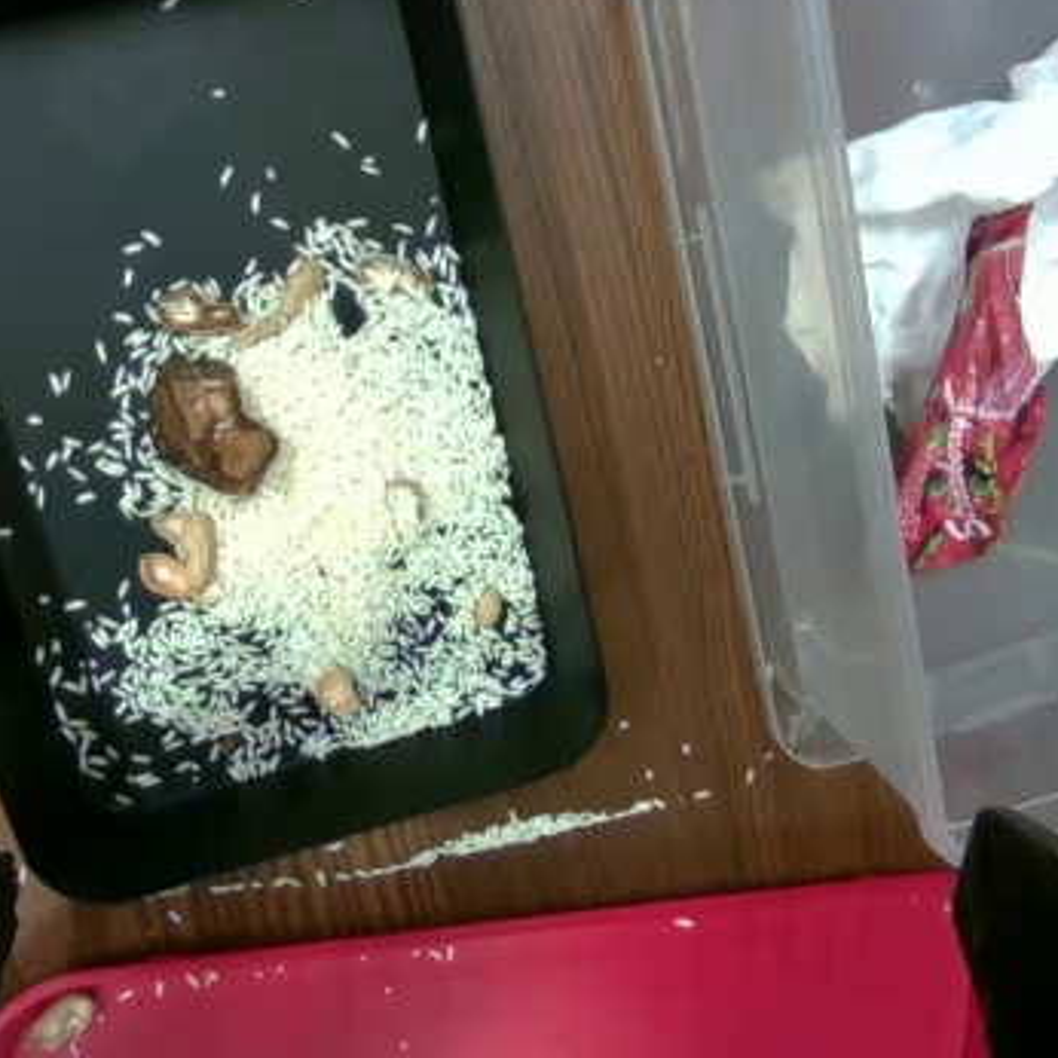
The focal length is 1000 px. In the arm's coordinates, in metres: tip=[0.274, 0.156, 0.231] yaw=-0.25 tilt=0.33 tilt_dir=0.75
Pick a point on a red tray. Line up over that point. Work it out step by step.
Red tray: pixel (784, 970)
Where the gripper would land: (352, 480)
Offset right in the picture ≈ 0.172 m
Offset up in the picture ≈ -0.205 m
Picture right, in the arm's axes = (cos(yaw), sin(yaw)) = (cos(-0.25), sin(-0.25)) = (0.969, -0.247)
Picture up, in the arm's axes = (-sin(yaw), cos(yaw)) = (0.247, 0.969)
Move = offset right × picture right + offset up × picture up = 0.172 × (0.969, -0.247) + (-0.205) × (0.247, 0.969) = (0.116, -0.241) m
Target = tip + move = (0.274, 0.156) + (0.116, -0.241) = (0.390, -0.085) m
Distance to move = √(0.116² + (-0.241)²) = 0.267 m
Lined up before the move (within 0.02 m)? 0.267 ≥ 0.02, so no
